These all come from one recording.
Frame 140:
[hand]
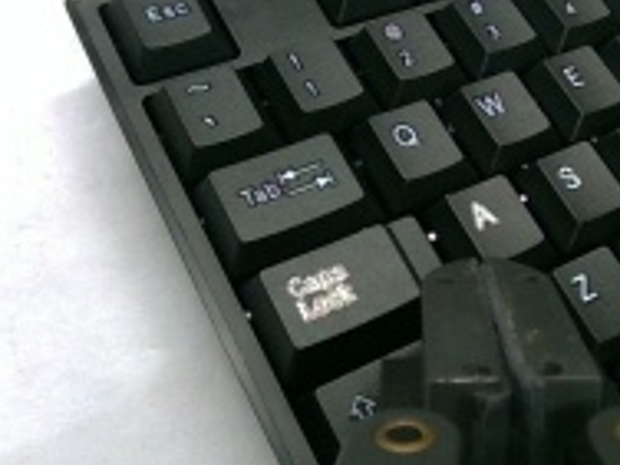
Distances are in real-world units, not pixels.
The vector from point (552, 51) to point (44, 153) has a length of 10 cm.
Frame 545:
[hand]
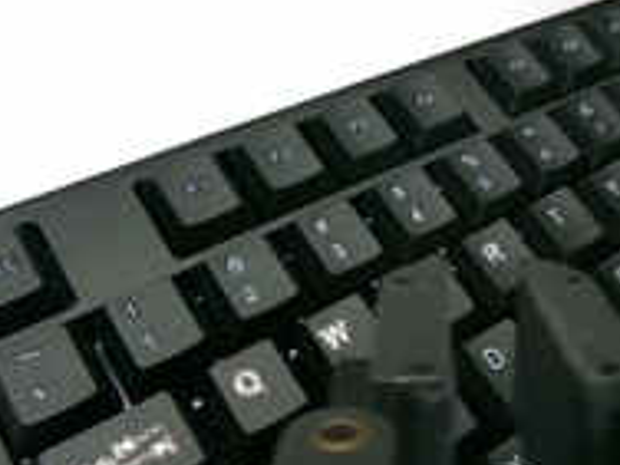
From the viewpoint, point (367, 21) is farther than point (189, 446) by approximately 9 cm.
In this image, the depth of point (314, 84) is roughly 19 cm.
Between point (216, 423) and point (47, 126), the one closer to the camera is point (216, 423).
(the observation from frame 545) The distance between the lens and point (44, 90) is 18 cm.
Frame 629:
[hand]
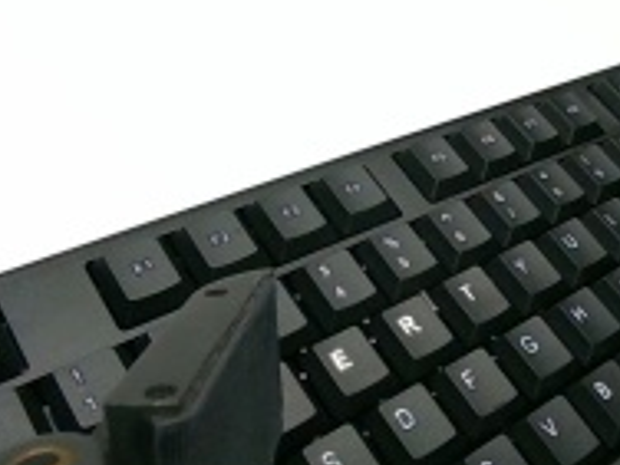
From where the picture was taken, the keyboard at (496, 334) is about 17 cm away.
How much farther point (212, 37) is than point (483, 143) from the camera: 5 cm.
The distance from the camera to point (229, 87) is 24 cm.
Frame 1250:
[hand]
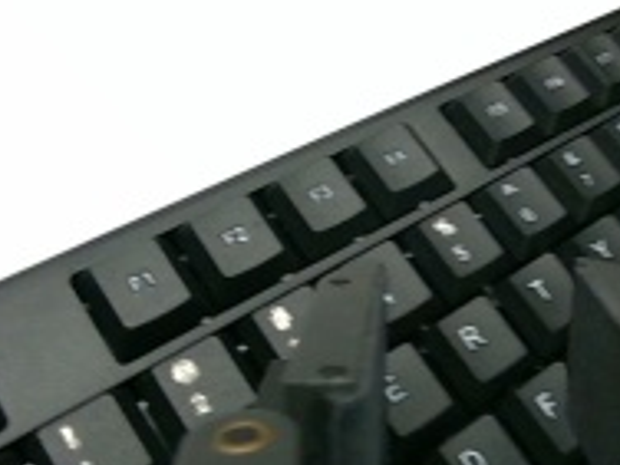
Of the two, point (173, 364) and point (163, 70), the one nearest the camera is point (173, 364).
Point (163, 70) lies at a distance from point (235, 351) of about 9 cm.
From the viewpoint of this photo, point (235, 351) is 13 cm away.
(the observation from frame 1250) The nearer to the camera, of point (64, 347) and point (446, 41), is point (64, 347).
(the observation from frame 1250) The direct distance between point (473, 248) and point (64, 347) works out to 8 cm.
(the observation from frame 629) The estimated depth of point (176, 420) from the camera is 7 cm.
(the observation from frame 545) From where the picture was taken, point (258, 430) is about 12 cm away.
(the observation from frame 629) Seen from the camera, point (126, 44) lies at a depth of 24 cm.
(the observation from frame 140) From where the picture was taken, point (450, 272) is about 10 cm away.
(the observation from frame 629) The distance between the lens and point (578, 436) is 15 cm.
